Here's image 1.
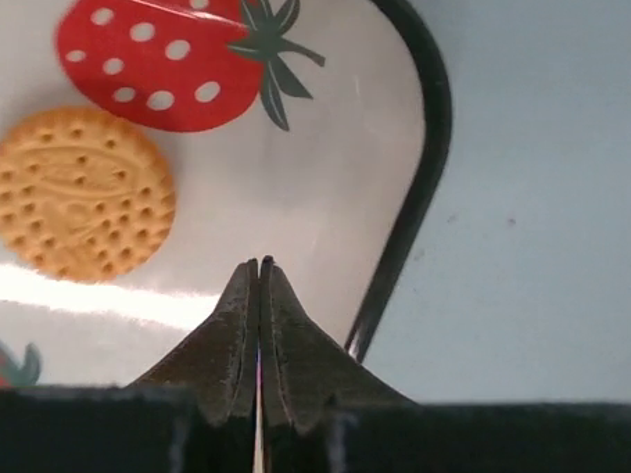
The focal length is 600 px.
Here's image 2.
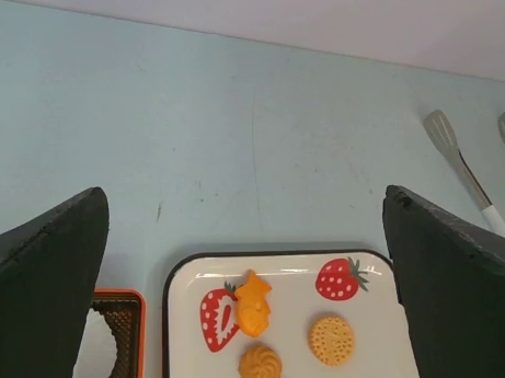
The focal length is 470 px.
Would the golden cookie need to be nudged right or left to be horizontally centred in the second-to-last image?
right
